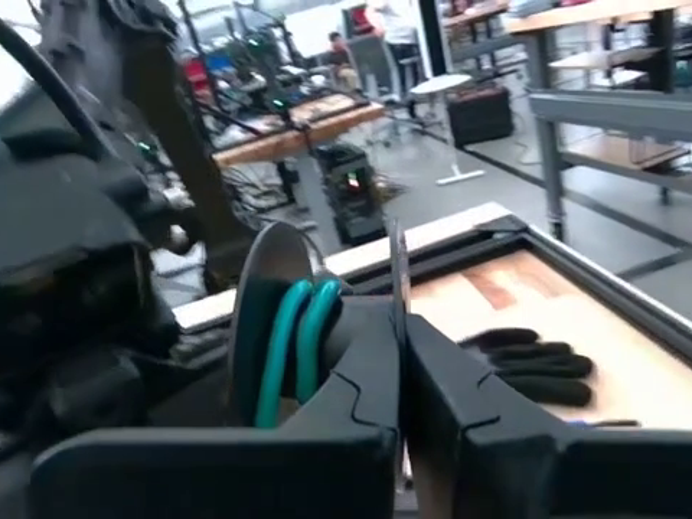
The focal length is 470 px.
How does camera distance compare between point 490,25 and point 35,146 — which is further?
point 490,25

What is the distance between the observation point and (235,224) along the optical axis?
55.1cm

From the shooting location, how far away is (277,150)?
206.2 cm

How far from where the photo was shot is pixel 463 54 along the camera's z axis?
4.156m

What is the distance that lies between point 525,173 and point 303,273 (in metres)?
3.171

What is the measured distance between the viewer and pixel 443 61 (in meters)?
3.129

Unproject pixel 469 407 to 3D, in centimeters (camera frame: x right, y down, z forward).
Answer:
(1.7, 2.0, 6.3)

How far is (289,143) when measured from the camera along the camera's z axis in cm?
205.8

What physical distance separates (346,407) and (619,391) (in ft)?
1.343

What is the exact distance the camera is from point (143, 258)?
13.4 centimetres

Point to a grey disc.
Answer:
(270, 312)

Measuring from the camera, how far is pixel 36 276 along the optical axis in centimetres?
11.6

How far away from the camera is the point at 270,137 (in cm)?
211.4

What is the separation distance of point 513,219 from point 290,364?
643 mm

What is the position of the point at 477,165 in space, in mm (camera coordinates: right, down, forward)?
(987, -707, 3459)

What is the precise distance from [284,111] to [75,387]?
7.023ft

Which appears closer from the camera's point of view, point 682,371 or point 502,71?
point 682,371

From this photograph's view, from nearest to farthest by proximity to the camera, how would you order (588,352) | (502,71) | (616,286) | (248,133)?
(588,352) < (616,286) < (248,133) < (502,71)
